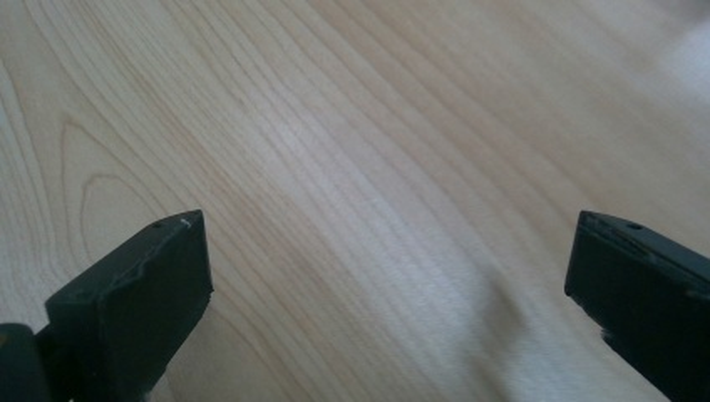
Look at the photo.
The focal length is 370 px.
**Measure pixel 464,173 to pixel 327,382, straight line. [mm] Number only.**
83

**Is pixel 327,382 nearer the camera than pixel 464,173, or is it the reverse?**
pixel 327,382

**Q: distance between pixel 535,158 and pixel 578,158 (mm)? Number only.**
17

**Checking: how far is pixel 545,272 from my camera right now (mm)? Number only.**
118

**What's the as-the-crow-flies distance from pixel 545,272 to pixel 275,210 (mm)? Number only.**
92

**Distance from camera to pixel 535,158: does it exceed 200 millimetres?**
no

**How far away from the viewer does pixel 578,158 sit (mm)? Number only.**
137

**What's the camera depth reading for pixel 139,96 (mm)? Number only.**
142

